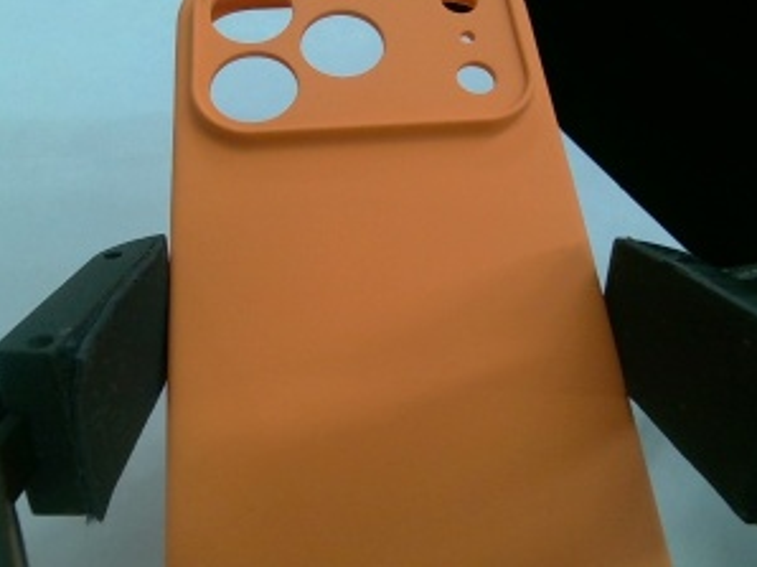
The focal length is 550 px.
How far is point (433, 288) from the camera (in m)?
0.088
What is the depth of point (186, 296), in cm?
8.7
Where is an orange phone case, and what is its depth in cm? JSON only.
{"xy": [402, 433], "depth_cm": 8.4}
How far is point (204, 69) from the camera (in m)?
0.097
